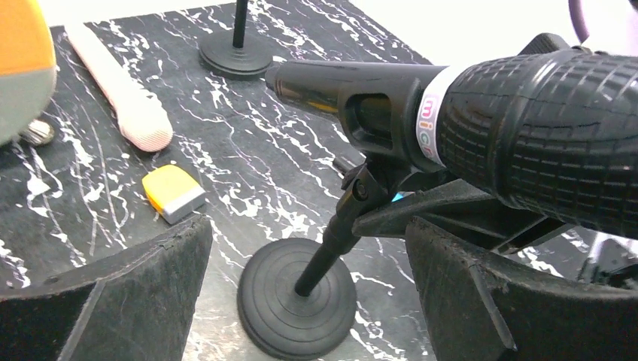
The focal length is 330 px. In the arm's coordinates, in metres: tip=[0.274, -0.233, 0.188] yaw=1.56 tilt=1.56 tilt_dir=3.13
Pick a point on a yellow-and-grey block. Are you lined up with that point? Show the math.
Yellow-and-grey block: pixel (176, 195)
Going straight down, the gripper lands at: (256, 324)
Offset right in the picture ~ -0.091 m
Offset up in the picture ~ 0.108 m
Picture right, in the arm's axes = (cos(yaw), sin(yaw)) = (cos(1.56), sin(1.56)) = (0.011, 1.000)
Picture up, in the arm's axes = (-sin(yaw), cos(yaw)) = (-1.000, 0.011)
Move = offset right * picture right + offset up * picture up = -0.091 * (0.011, 1.000) + 0.108 * (-1.000, 0.011) = (-0.109, -0.090) m
Goal = tip + move = (0.274, -0.233) + (-0.109, -0.090) = (0.165, -0.323) m
Length of the move = sqrt((-0.109)**2 + (-0.090)**2) = 0.141 m
Lined up (within 0.02 m)? 0.141 >= 0.02, so no
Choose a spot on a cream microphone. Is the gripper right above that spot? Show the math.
Cream microphone: pixel (142, 116)
Going straight down, the gripper lands at: (256, 324)
Offset right in the picture ~ -0.143 m
Offset up in the picture ~ 0.183 m
Picture right, in the arm's axes = (cos(yaw), sin(yaw)) = (cos(1.56), sin(1.56)) = (0.011, 1.000)
Picture up, in the arm's axes = (-sin(yaw), cos(yaw)) = (-1.000, 0.011)
Move = offset right * picture right + offset up * picture up = -0.143 * (0.011, 1.000) + 0.183 * (-1.000, 0.011) = (-0.185, -0.141) m
Goal = tip + move = (0.274, -0.233) + (-0.185, -0.141) = (0.089, -0.374) m
Length of the move = sqrt((-0.185)**2 + (-0.141)**2) = 0.233 m
Lined up (within 0.02 m)? 0.233 >= 0.02, so no
